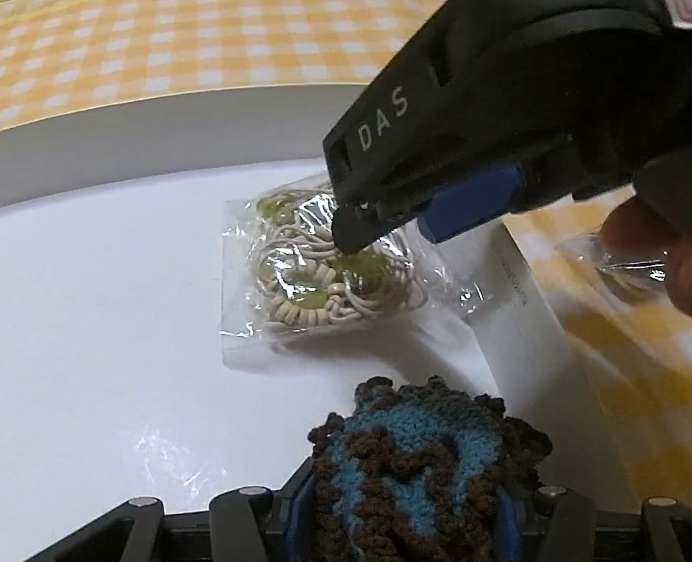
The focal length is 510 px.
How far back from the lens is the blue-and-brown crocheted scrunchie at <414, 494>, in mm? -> ~109mm
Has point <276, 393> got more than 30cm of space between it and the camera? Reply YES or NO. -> NO
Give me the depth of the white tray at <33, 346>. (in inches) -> ~7.7in
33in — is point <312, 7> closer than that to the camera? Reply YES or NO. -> YES
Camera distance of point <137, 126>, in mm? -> ~243mm
